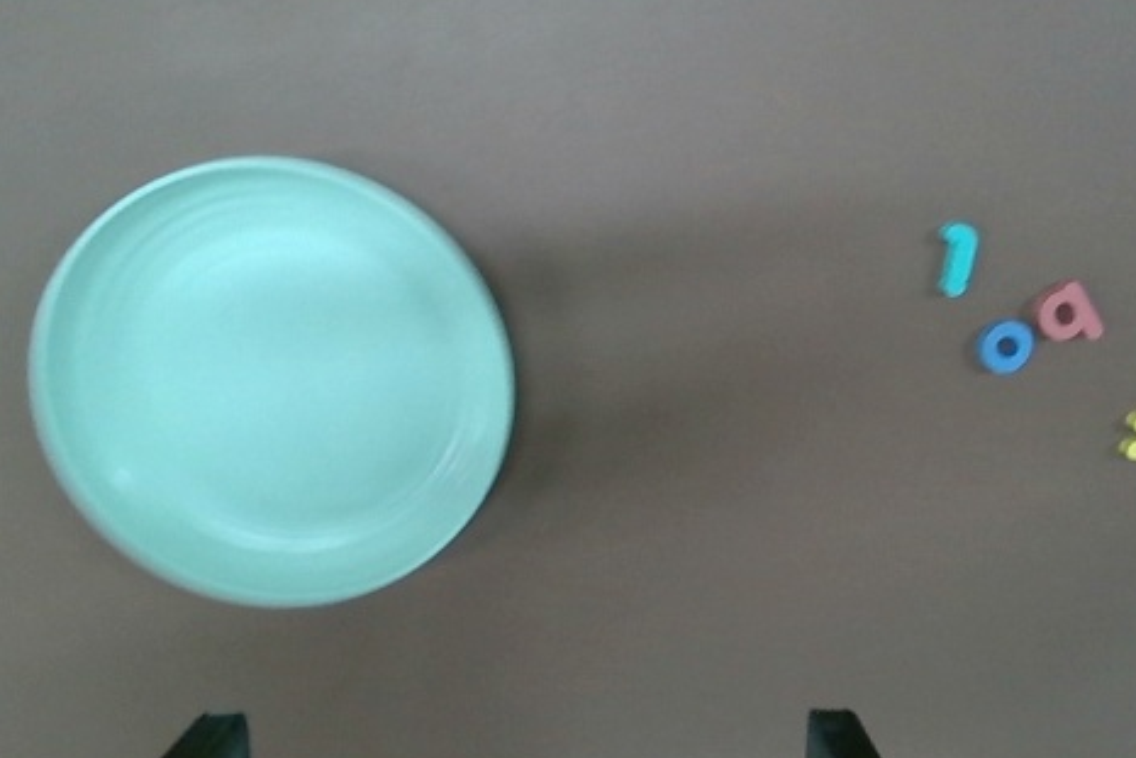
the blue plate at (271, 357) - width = 0.200m
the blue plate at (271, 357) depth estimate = 0.416m
